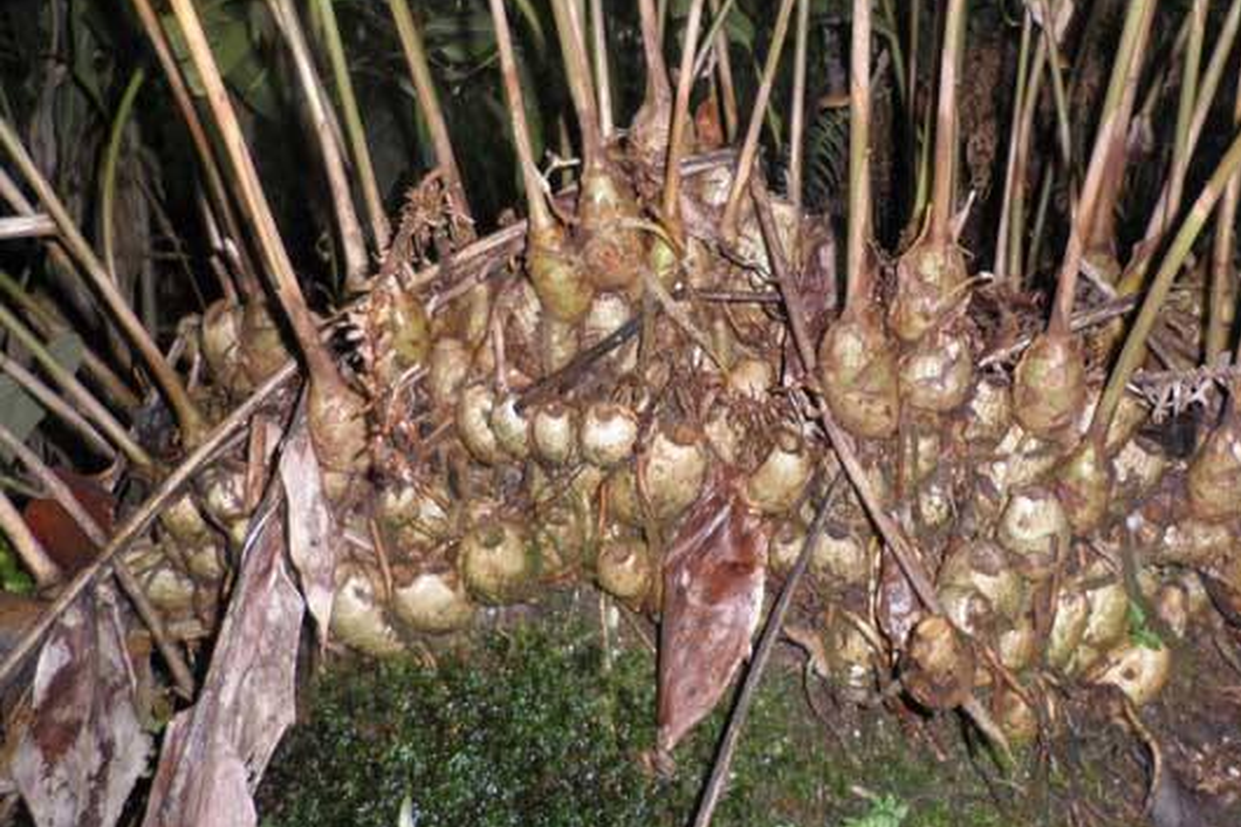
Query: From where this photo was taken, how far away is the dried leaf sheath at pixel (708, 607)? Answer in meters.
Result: 0.901 m.
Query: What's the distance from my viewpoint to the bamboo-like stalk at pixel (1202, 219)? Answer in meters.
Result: 0.833 m.
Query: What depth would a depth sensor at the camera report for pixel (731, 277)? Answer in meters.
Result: 0.970 m.
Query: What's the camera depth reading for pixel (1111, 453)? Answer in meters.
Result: 0.911 m.
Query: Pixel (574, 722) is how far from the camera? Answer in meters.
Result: 0.936 m.
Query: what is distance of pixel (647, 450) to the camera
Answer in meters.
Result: 0.915 m.
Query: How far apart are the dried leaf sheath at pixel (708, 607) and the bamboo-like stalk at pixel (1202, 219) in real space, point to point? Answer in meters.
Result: 0.366 m.
